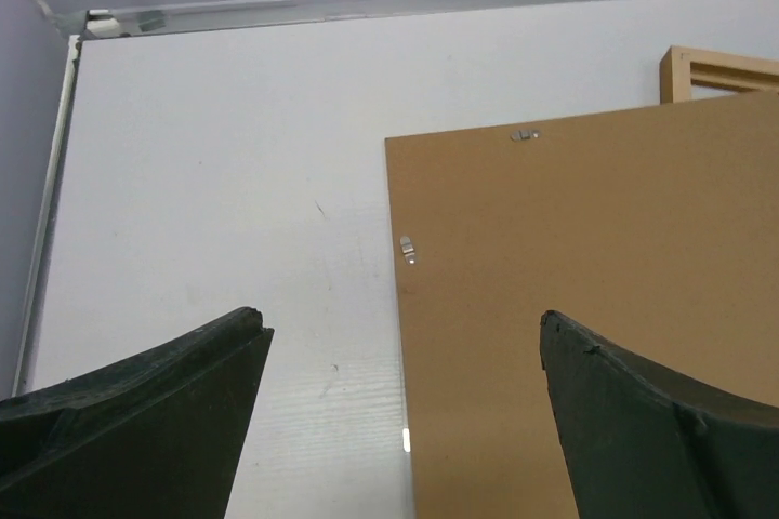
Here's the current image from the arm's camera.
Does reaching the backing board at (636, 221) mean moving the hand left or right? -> right
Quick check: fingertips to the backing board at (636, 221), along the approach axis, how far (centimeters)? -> about 16.2 centimeters
